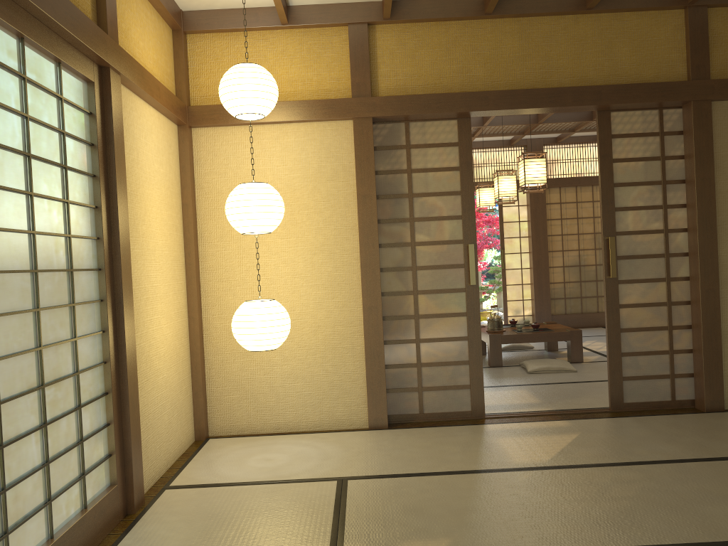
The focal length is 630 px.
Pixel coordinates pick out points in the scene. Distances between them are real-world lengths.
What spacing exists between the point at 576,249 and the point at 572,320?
112cm

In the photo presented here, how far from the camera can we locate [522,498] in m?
3.07

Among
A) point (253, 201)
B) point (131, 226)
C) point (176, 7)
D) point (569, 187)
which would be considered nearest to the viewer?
point (131, 226)

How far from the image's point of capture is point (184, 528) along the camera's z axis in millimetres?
2921

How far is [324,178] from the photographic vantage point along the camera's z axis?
4.54m

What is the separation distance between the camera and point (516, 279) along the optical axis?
10023 millimetres

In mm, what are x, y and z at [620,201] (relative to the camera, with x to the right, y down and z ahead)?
(1903, -531, 4682)

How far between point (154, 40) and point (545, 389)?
4.14m

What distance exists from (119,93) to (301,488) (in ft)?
7.46

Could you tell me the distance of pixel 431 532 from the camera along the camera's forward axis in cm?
274

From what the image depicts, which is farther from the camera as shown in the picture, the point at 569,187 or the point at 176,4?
the point at 569,187

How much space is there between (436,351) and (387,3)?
2.46 m

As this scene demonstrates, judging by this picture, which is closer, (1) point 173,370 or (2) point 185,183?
(1) point 173,370

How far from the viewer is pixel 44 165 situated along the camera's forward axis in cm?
256

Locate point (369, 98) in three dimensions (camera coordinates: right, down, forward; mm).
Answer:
(38, -1236, 4465)

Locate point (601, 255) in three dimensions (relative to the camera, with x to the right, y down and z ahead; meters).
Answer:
(3.73, -0.27, 9.91)

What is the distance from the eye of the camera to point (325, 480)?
3468 millimetres

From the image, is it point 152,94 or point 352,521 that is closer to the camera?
point 352,521

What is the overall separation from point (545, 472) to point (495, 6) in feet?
10.0

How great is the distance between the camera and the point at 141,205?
11.9ft

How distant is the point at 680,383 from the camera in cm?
470

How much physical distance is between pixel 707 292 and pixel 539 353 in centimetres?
315

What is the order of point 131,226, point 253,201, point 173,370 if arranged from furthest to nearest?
1. point 173,370
2. point 253,201
3. point 131,226
